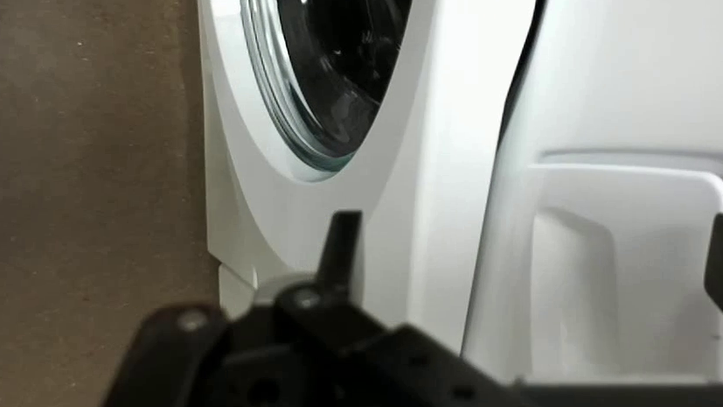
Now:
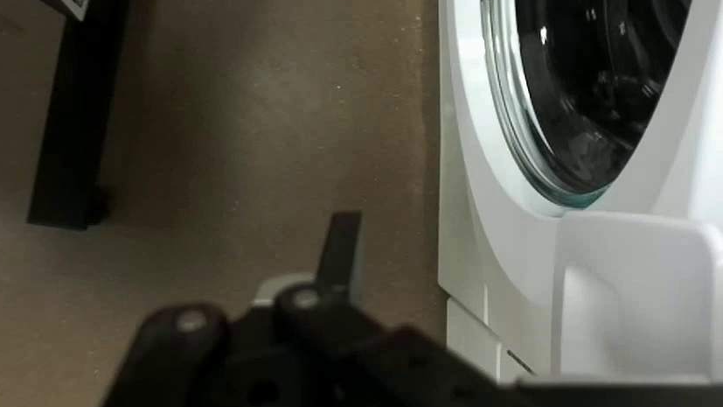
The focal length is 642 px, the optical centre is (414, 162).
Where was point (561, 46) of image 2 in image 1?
[320, 5]
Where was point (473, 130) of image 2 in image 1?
[230, 94]
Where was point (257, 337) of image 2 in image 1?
on the gripper
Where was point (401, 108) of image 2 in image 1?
[157, 66]
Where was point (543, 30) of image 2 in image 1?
out of view
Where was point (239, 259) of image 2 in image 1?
out of view
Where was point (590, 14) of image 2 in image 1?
out of view
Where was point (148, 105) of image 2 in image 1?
out of view
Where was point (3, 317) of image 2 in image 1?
out of view
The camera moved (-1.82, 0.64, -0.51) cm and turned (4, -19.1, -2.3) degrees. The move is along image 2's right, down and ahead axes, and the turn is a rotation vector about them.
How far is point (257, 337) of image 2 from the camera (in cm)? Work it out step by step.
Match in image 1: it moves with the camera, so can't triangulate
Estimated depth ≈ 11.3 cm
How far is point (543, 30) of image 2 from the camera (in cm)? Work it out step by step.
Match in image 1: out of view, so can't triangulate
Estimated depth ≈ 55.2 cm
